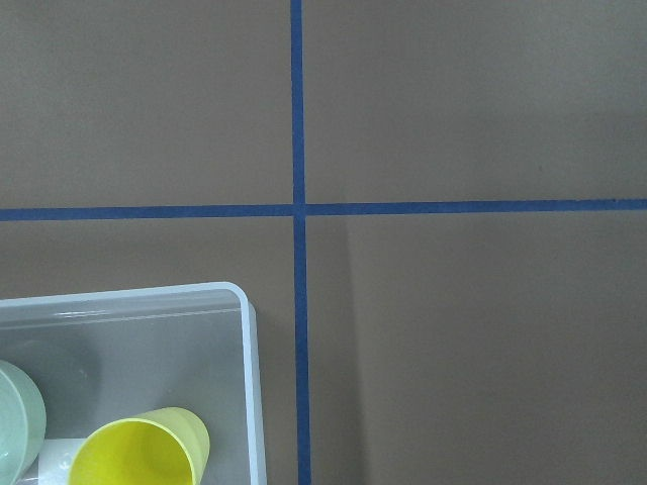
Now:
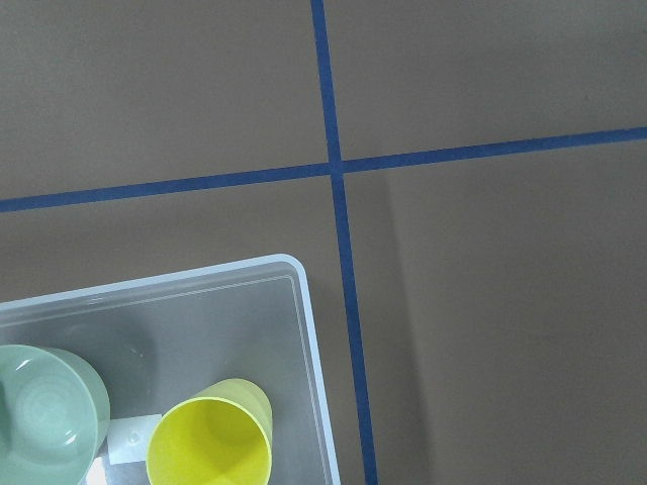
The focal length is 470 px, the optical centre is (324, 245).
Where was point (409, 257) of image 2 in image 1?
[362, 302]
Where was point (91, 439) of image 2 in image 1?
[19, 457]
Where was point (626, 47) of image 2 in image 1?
[578, 125]
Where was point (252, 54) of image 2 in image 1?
[231, 98]
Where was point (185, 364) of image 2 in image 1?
[129, 389]
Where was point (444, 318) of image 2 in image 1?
[391, 366]
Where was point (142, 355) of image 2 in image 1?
[86, 375]
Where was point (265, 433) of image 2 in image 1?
[193, 466]
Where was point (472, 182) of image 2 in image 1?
[428, 235]
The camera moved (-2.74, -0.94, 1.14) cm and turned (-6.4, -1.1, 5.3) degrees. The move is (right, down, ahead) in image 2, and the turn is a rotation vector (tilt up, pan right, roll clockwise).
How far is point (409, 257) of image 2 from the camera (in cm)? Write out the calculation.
Same point in image 1: (362, 302)
Lens distortion: small
Corrected for the turn = (362, 302) rotated by (6.4, 1.1, -5.3) degrees = (373, 245)
Disparity in x = 373 - 409 = -36 px
Pixels from centre = 373 - 324 = 49 px
Depth = (focal length * move right - pixels from centre * move ahead) / disparity = (470 * (-2.74) - 49 * 1.14) / (-36) = (-1287.8 - 55.86) / (-36) = -1343.66 / (-36) = 37.3 cm
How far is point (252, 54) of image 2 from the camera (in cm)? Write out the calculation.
Same point in image 1: (231, 98)
Lens distortion: small
Corrected for the turn = (231, 98) rotated by (6.4, 1.1, -5.3) degrees = (221, 48)
Disparity in x = 221 - 252 = -31 px
Pixels from centre = 221 - 324 = -103 px
Depth = (focal length * move right - pixels from centre * move ahead) / disparity = (470 * (-2.74) - (-103) * 1.14) / (-31) = (-1287.8 - (-117.42)) / (-31) = -1170.38 / (-31) = 37.8 cm
